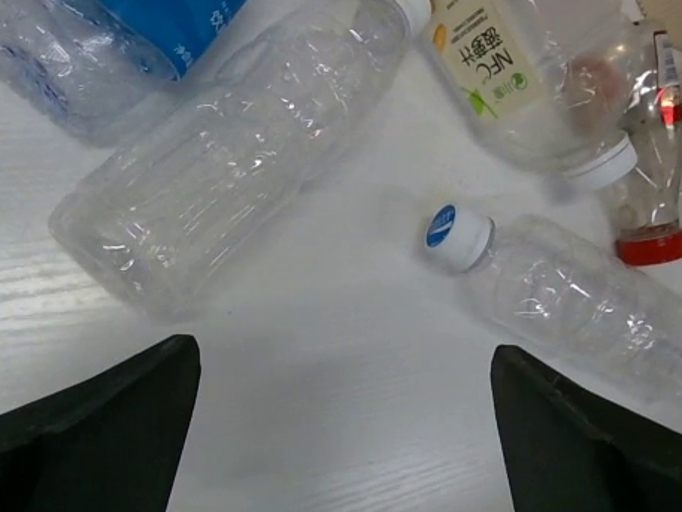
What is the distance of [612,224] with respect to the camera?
15.43 inches

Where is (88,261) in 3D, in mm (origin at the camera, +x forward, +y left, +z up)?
(265, 112, -3)

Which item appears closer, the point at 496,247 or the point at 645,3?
the point at 496,247

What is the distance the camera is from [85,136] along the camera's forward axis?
10.66 inches

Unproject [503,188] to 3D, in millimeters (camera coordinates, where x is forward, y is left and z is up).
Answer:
(359, -100, 41)

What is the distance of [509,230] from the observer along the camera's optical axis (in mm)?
341

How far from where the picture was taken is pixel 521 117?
0.32 meters

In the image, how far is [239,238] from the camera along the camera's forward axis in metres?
0.29

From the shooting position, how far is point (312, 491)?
0.29 meters

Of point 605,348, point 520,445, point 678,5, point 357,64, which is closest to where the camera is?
point 520,445

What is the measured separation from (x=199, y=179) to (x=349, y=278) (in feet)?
0.30

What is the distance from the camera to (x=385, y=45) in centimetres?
31.0

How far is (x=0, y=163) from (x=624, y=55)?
0.34 metres

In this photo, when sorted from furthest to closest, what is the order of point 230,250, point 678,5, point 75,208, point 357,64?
point 678,5
point 357,64
point 230,250
point 75,208

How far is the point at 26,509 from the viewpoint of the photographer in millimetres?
76

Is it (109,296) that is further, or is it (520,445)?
(109,296)

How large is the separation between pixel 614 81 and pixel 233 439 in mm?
296

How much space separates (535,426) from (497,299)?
0.740 feet

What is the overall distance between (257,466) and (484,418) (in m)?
0.14

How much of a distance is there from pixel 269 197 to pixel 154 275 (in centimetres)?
6.8

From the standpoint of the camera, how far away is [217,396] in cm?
27.9

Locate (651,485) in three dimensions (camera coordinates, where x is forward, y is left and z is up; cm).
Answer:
(6.4, -3.5, -2.6)

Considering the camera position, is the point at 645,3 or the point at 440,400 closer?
the point at 440,400
